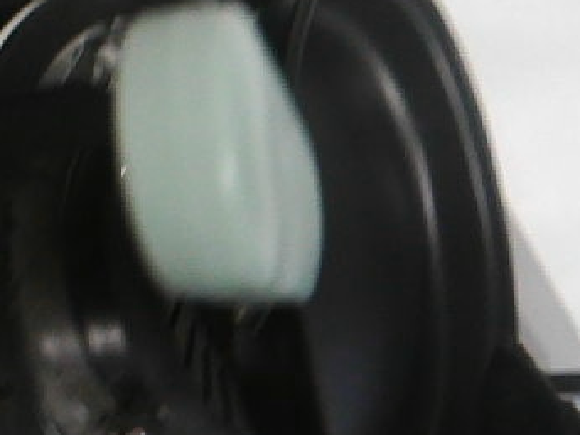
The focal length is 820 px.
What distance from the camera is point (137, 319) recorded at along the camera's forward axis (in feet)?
0.67

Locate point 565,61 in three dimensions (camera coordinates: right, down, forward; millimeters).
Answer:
(186, -105, 569)

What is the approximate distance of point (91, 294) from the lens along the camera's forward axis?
8.07 inches

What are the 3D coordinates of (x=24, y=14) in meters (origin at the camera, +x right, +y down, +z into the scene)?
(-0.064, -0.049, 0.200)

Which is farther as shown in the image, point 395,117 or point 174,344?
point 395,117

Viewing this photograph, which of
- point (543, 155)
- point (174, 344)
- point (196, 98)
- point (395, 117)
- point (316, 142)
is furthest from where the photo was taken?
point (543, 155)

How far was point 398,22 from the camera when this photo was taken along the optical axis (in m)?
0.25

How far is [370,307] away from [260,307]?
12.3cm

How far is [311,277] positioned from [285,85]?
0.04 m

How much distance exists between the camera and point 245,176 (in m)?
0.13

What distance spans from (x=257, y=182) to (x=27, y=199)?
3.33 inches

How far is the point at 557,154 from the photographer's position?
67.4 cm

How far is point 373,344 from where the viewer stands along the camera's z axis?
0.27 m

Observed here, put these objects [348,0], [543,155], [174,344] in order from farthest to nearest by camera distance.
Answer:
[543,155] > [348,0] > [174,344]

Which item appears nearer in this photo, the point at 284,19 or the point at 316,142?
the point at 284,19

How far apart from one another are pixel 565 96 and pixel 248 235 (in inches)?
20.64

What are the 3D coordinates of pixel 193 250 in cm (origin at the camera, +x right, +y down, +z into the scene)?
(-1.6, 0.5, 13.3)

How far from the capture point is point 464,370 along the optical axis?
0.920 ft

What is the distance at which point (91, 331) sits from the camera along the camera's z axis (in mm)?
206

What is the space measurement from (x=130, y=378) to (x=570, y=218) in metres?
0.64

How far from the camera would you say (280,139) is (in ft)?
0.47

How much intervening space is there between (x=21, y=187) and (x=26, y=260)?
1.7cm

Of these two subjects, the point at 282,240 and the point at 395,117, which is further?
the point at 395,117
